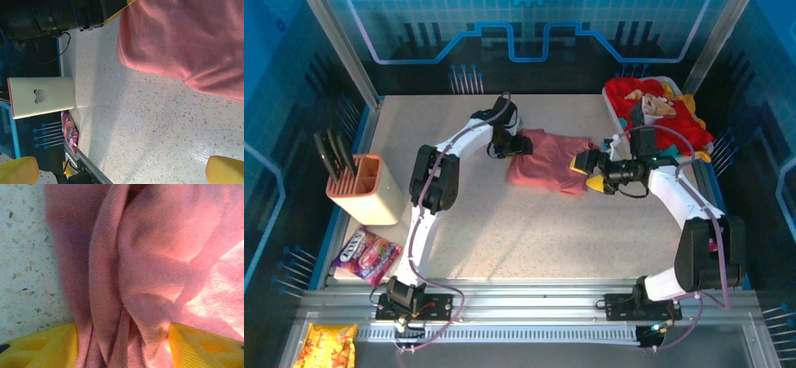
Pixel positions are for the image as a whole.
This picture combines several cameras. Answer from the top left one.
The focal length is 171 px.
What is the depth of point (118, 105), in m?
0.379
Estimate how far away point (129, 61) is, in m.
0.265
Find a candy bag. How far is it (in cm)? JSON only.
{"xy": [69, 132], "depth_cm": 63.1}
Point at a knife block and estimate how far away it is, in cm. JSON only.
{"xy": [42, 96], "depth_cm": 55.6}
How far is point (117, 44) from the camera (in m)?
0.313
